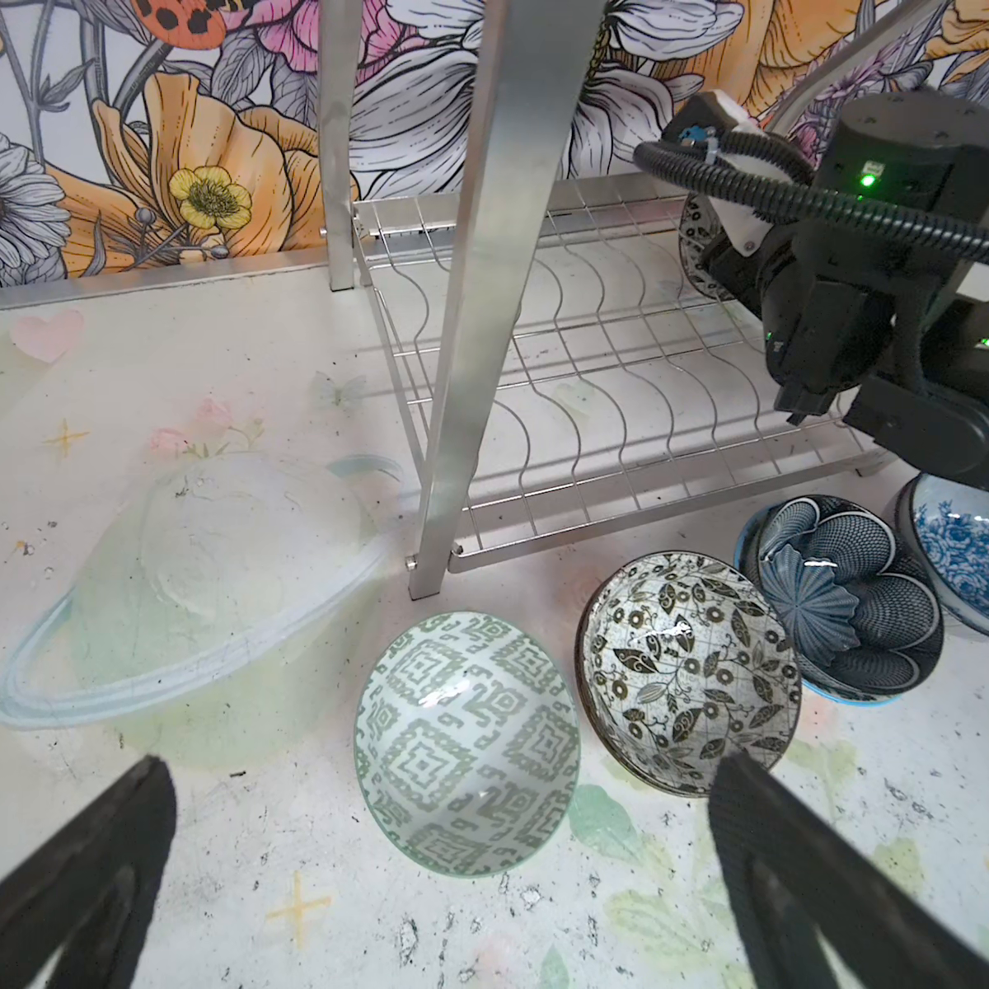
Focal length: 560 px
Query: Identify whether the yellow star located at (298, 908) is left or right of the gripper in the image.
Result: left
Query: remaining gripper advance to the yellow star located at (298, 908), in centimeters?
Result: 11 centimeters
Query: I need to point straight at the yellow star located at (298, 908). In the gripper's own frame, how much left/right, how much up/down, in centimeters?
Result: left: 8 centimeters, down: 24 centimeters
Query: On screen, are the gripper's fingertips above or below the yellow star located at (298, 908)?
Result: above
